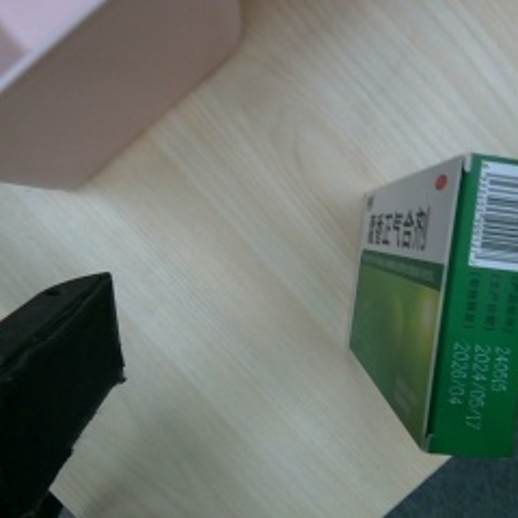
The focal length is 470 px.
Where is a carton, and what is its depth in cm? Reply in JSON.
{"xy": [445, 301], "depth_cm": 13.9}
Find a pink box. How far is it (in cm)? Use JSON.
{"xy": [31, 91], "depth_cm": 15.6}
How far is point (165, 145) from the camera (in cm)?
27.1
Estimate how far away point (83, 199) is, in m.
0.270
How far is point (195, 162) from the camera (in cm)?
27.2
